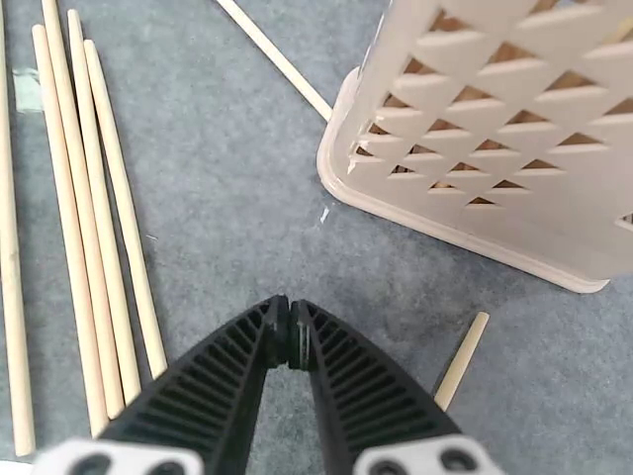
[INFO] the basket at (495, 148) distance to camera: 131mm
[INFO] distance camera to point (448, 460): 74mm
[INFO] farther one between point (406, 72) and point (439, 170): Point (439, 170)
